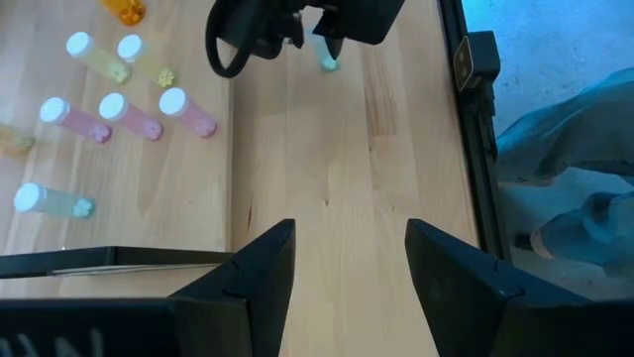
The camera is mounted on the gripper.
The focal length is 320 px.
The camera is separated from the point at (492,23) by 126.6 cm.
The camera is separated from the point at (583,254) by 60.9 cm.
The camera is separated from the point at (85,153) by 37.1 cm.
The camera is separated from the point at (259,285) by 6.4 cm.
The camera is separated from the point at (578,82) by 113.6 cm.
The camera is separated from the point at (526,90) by 116.5 cm.
